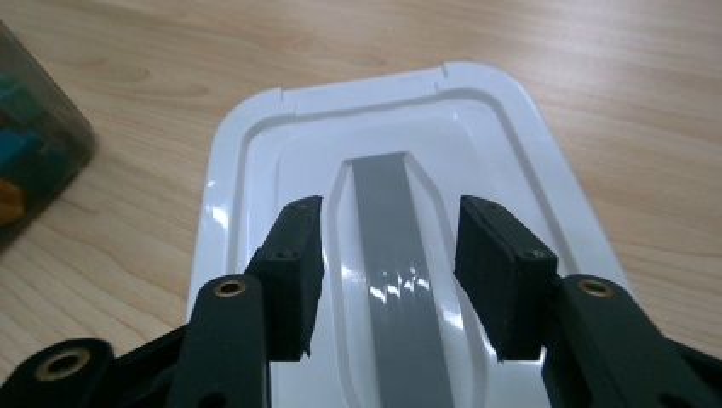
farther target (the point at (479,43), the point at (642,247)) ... the point at (479,43)
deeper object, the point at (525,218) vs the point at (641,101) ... the point at (641,101)
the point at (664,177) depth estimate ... 172 mm
